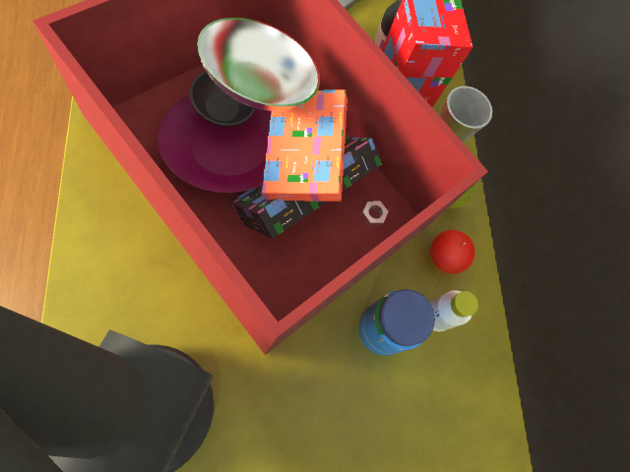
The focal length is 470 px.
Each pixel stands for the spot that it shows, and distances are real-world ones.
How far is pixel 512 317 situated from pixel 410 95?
0.753 metres

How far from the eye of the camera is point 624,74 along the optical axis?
2.524ft

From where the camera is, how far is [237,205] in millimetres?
597

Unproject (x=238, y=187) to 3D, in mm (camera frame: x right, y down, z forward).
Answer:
(-96, -62, 605)

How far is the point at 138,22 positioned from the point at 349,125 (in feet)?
0.976

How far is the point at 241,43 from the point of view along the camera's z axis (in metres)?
0.581

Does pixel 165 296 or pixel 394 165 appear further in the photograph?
pixel 394 165

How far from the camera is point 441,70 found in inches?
23.28

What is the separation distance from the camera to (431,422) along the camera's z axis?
590 mm

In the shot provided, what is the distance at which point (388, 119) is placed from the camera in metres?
0.604

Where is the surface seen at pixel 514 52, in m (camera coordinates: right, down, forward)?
(0.476, -0.439, 1.096)

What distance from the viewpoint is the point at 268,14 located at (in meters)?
0.698

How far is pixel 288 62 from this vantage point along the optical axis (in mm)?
593

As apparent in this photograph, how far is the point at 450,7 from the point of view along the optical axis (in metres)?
0.568

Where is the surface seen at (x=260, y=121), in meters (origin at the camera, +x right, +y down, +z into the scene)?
(-0.077, -0.162, 0.675)

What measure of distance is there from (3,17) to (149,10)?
129.0cm

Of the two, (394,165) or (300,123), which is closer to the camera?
(300,123)

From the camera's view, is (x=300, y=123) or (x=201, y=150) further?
(x=201, y=150)

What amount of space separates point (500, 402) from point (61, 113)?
1419 millimetres

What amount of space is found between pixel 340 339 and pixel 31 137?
4.041 ft

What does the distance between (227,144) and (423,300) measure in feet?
1.106
